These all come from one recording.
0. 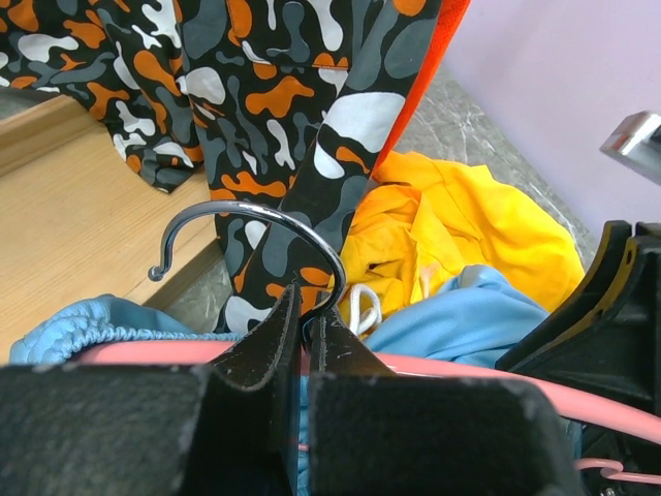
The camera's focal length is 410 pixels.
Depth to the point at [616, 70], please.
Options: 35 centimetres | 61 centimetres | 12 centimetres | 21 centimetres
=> 61 centimetres
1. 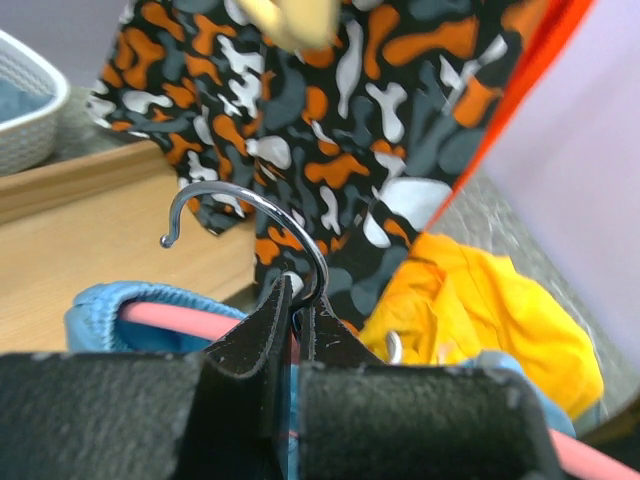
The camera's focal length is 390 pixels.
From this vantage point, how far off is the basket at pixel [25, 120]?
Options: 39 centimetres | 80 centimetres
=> 39 centimetres
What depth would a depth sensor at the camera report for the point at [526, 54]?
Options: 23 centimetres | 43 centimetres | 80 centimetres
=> 23 centimetres
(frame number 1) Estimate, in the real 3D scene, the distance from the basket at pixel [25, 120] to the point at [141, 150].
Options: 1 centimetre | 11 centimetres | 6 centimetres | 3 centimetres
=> 11 centimetres
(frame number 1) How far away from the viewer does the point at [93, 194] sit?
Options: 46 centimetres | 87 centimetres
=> 46 centimetres
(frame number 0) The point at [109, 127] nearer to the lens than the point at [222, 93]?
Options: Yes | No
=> No
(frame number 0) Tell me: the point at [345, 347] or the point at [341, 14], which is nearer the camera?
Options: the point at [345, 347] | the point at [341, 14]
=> the point at [345, 347]
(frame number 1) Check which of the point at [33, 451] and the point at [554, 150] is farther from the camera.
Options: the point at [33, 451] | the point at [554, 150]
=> the point at [554, 150]
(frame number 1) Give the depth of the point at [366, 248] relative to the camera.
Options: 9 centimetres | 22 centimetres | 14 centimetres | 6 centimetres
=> 22 centimetres
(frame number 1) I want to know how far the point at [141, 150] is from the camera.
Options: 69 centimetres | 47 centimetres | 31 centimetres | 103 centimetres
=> 47 centimetres
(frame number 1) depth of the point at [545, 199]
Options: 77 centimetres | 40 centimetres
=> 77 centimetres
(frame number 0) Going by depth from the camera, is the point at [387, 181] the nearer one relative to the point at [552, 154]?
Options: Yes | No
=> Yes
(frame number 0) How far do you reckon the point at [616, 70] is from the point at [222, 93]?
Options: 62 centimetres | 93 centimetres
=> 62 centimetres
